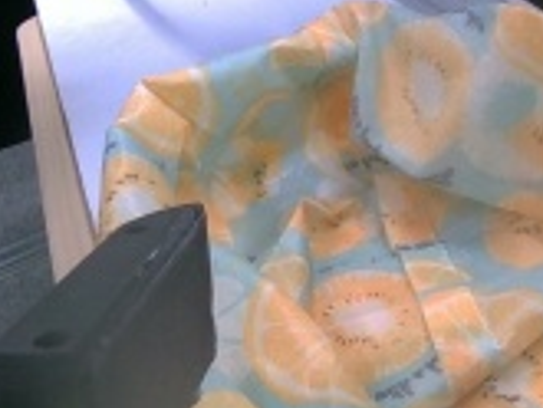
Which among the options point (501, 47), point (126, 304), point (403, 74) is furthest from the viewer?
point (403, 74)

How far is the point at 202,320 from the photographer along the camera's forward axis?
97 millimetres

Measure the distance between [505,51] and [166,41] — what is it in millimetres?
290

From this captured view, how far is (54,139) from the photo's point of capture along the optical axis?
1.321ft

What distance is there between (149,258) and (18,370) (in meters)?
0.02

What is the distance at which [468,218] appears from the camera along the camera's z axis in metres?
0.21

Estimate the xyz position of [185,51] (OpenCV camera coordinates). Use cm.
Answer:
(-4.8, -9.1, 43.8)

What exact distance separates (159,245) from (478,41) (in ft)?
0.51

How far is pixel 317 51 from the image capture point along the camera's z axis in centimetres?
23.1

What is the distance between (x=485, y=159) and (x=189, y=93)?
89mm

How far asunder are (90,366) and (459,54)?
17.8 centimetres

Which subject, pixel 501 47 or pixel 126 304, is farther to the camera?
pixel 501 47

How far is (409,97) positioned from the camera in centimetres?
22.4

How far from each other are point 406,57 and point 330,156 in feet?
0.13

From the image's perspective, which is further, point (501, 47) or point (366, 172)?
point (366, 172)

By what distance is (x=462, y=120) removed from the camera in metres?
0.21

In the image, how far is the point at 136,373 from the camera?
0.08 meters

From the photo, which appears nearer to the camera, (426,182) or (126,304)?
(126,304)

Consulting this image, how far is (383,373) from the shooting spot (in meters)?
0.18

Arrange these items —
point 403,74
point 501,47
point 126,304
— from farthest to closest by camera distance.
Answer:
point 403,74 > point 501,47 > point 126,304

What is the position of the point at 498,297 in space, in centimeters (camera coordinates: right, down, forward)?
(6.3, 2.6, 19.0)

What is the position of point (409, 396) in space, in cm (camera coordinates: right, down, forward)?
(3.5, 4.9, 17.7)

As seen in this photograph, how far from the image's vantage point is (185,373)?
3.62 inches
